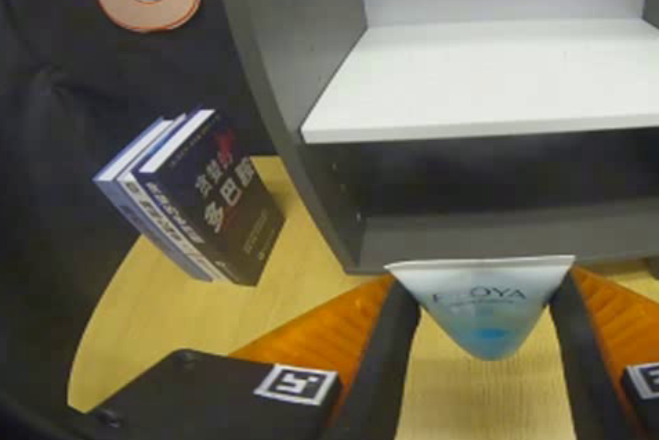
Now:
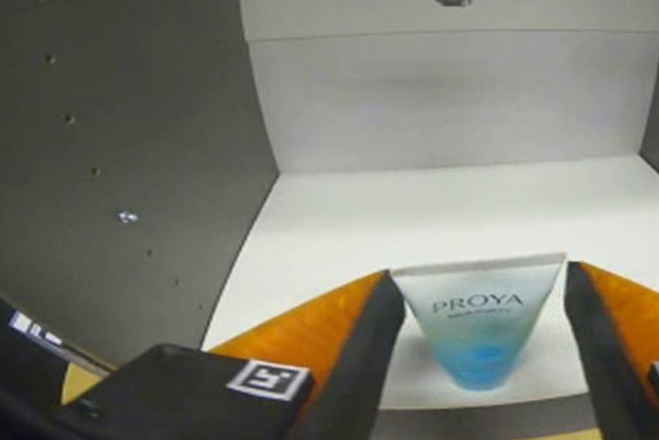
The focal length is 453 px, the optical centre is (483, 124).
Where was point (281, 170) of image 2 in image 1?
[368, 24]
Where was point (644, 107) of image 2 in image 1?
out of view
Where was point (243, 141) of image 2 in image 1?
[347, 0]
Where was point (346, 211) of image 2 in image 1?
[424, 44]
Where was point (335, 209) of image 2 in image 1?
[415, 43]
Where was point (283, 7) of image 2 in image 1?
out of view
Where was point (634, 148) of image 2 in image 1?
[635, 17]
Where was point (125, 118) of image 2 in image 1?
out of view
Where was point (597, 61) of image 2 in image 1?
out of view
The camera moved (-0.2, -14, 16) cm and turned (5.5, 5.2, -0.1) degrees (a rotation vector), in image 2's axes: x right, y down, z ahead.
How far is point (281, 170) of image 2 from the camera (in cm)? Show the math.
Match in image 1: (368, 24)
Lens distortion: too large to triangulate
Depth ≈ 40.8 cm
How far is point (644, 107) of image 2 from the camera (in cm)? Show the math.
Match in image 1: out of view, so can't triangulate
Depth ≈ 43.5 cm
